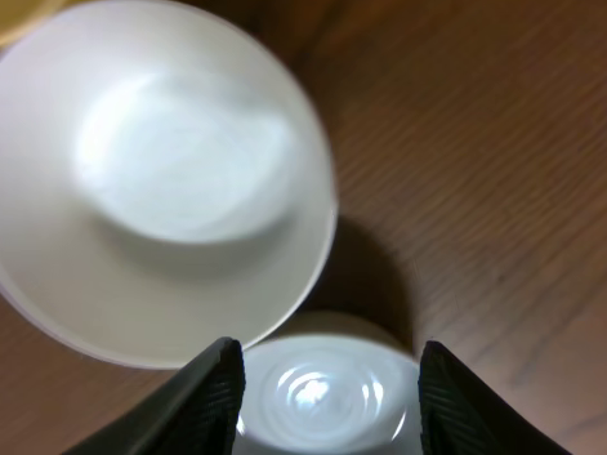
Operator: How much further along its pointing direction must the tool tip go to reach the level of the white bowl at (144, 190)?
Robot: Roughly 9.5 cm ahead of the tips.
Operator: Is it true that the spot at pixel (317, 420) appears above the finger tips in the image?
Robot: No.
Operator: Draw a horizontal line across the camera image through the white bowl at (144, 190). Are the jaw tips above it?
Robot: No.
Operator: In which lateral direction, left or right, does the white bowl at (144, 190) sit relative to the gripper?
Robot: left
